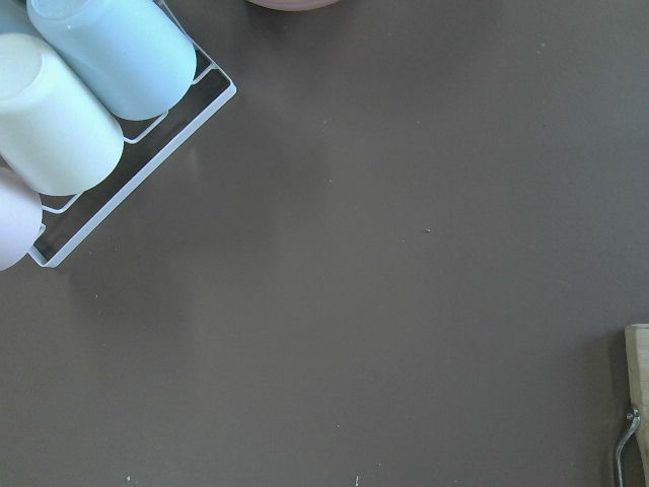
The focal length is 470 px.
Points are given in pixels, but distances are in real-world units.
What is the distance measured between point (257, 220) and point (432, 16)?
231 millimetres

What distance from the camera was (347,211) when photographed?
39.5 cm

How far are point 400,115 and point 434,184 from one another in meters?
0.066

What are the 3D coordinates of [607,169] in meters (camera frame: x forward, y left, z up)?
(0.381, -0.229, 0.062)

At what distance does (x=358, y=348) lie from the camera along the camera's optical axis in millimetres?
383

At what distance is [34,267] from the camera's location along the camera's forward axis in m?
0.411

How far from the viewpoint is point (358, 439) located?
375 mm

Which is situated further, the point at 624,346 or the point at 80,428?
the point at 80,428

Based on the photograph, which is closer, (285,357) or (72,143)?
(72,143)

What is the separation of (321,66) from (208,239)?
0.179 meters

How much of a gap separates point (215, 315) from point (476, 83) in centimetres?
29.2

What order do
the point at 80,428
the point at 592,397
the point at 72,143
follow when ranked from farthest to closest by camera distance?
1. the point at 80,428
2. the point at 592,397
3. the point at 72,143

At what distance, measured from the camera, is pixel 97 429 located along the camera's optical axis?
0.393m

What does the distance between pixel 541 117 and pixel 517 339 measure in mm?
183

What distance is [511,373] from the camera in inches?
14.61

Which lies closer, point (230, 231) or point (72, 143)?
point (72, 143)

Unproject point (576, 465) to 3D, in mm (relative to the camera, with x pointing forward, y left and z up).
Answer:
(360, -193, -168)

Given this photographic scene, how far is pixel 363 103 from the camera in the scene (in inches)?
15.85

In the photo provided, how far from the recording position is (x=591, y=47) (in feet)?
1.286

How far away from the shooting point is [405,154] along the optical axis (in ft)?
1.297

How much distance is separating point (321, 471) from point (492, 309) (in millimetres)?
187

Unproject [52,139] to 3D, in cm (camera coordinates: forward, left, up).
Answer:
(28.3, 16.4, 6.4)

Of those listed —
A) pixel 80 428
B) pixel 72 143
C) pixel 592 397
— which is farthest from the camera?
pixel 80 428
